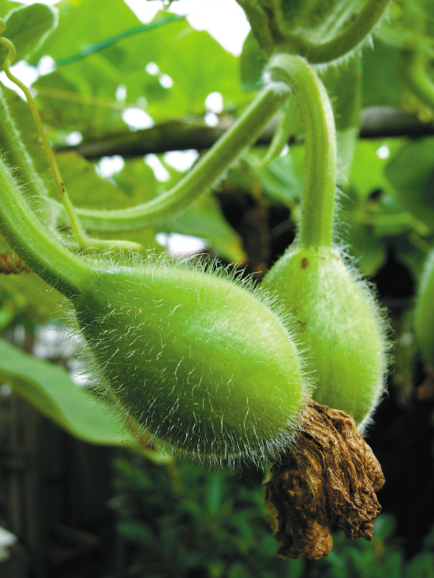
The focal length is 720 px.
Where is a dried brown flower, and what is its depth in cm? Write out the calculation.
Position in the image: (323, 485)
Opposite edges: (304, 556), (343, 412)
Size in pixels = √((343 - 304)² + (556 - 412)²) = 149 px
Real size ≈ 2.9 cm
Depth = focal length × real size / size in pixels = 720 × 2.9 / 149 = 14.0 cm
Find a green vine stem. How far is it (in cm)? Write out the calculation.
Position in the image: (198, 172)
Opposite edges: (94, 230), (289, 91)
Size in pixels = √((289 - 94)² + (230 - 91)²) = 239 px
Real size ≈ 6.2 cm
Depth = focal length × real size / size in pixels = 720 × 6.2 / 239 = 18.7 cm
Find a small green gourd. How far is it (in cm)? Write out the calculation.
Position in the image: (329, 276)
Opposite edges: (288, 58), (361, 427)
Size in pixels = √((361 - 288)² + (427 - 58)²) = 376 px
Real size ≈ 8.1 cm
Depth = focal length × real size / size in pixels = 720 × 8.1 / 376 = 15.5 cm
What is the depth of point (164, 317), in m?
0.133
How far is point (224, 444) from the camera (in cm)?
13.5
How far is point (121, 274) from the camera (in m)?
0.137
